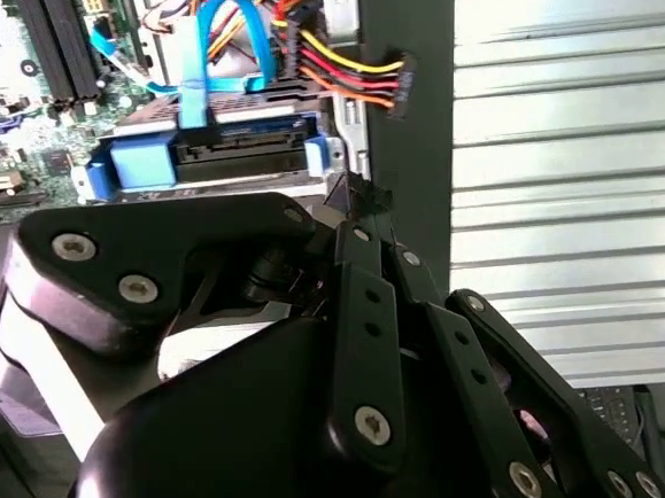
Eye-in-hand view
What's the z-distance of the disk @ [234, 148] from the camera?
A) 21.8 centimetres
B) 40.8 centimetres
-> A)
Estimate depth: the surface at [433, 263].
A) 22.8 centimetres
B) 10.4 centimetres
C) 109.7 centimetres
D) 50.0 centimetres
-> A)
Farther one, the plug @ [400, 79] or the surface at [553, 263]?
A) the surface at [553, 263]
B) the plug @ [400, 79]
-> A)
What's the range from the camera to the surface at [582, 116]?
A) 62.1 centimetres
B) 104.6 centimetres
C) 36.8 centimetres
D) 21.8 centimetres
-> C)
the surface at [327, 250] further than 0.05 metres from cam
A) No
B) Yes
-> B)
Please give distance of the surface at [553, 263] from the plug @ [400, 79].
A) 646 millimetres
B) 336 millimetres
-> B)
